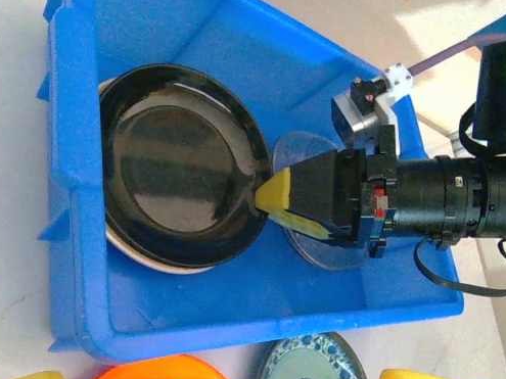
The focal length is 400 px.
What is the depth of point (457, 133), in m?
0.768
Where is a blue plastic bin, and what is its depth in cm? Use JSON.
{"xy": [225, 309], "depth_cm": 31.7}
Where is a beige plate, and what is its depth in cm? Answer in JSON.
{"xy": [143, 261], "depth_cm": 25.0}
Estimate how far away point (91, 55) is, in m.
0.189
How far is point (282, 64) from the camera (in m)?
0.349
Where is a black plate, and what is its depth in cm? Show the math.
Position in the image: (174, 160)
Edge pixels: (182, 66), (191, 272)
Span in pixels = sqrt((191 - 182)**2 + (272 - 66)**2) = 206 px
Actual span ~ 15.2 cm
Distance = focal length * actual span / span in pixels = 400 * 15.2 / 206 = 29.5 cm
